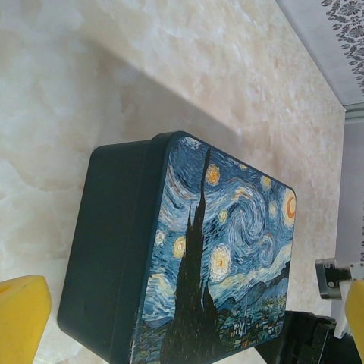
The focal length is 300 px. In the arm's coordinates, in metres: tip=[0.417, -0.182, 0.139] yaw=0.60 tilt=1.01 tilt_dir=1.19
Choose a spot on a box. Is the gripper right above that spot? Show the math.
Box: pixel (209, 250)
Where the gripper would land: (27, 247)
Offset right in the picture ≈ 0.070 m
Offset up in the picture ≈ -0.002 m
Picture right, in the arm's axes = (cos(yaw), sin(yaw)) = (cos(0.60), sin(0.60)) = (0.825, 0.565)
Picture up, in the arm's axes = (-sin(yaw), cos(yaw)) = (-0.565, 0.825)
Move = offset right × picture right + offset up × picture up = 0.070 × (0.825, 0.565) + (-0.002) × (-0.565, 0.825) = (0.059, 0.038) m
Target = tip + move = (0.417, -0.182) + (0.059, 0.038) = (0.476, -0.144) m
Distance to move = √(0.059² + 0.038²) = 0.070 m
Lined up (within 0.02 m)? 0.070 ≥ 0.02, so no
